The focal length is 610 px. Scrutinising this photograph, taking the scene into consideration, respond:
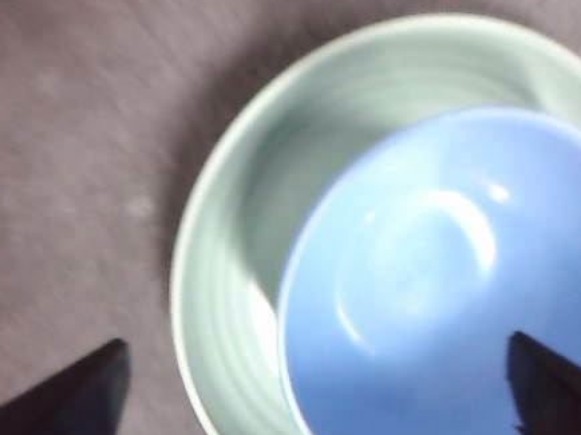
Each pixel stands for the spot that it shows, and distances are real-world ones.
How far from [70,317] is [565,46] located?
0.736 ft

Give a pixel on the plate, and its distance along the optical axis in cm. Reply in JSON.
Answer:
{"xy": [244, 246], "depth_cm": 23.8}

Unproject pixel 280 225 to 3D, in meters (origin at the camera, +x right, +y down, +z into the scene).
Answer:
(-0.004, 0.003, 0.241)

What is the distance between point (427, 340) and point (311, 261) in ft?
0.206

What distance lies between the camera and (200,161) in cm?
23.0

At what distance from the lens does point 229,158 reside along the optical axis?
0.694 feet

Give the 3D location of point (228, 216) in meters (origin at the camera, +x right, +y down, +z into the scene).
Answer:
(-0.023, -0.001, 0.229)

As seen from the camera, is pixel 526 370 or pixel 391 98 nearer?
pixel 526 370

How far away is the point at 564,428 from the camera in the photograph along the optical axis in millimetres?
97

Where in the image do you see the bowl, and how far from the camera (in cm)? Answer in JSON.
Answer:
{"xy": [465, 300], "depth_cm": 25.4}

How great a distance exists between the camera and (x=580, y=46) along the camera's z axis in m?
0.247

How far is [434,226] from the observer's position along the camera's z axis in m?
0.247

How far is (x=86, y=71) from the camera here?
21.6 cm

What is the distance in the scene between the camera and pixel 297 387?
203 mm

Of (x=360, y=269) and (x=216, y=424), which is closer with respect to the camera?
(x=216, y=424)

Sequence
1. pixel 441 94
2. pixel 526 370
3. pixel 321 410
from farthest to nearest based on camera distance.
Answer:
pixel 441 94 → pixel 321 410 → pixel 526 370

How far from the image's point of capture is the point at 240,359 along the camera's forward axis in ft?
0.787

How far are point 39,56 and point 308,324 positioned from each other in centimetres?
13.4

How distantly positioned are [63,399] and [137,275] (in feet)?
0.452
